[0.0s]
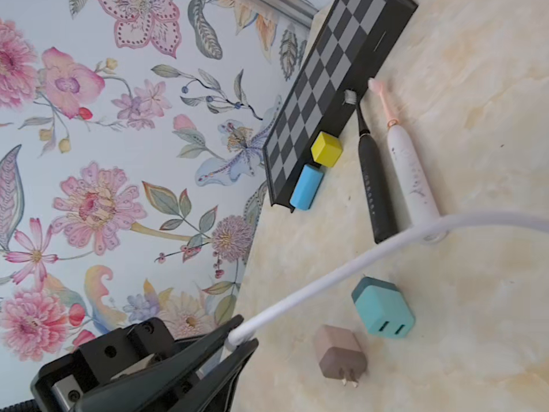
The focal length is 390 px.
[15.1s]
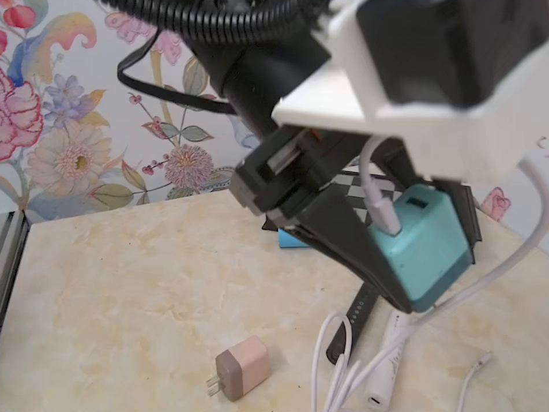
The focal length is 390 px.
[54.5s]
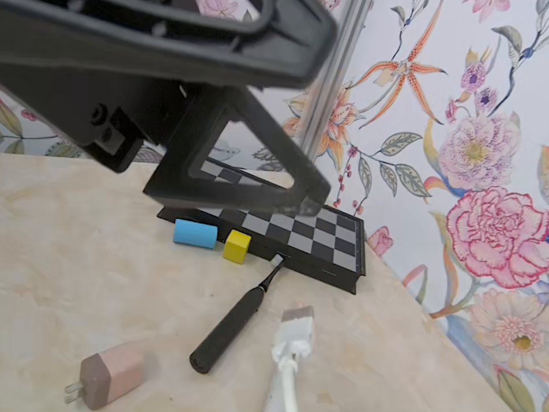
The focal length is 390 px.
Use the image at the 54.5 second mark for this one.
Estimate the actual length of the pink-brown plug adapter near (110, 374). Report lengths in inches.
3
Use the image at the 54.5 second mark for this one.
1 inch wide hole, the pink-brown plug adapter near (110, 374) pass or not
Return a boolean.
false
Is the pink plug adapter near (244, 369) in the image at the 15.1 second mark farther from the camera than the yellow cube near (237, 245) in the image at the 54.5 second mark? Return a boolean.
false
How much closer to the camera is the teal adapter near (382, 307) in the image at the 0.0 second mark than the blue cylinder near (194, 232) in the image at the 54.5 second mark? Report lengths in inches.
8
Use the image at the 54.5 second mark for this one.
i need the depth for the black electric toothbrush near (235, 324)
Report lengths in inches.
17
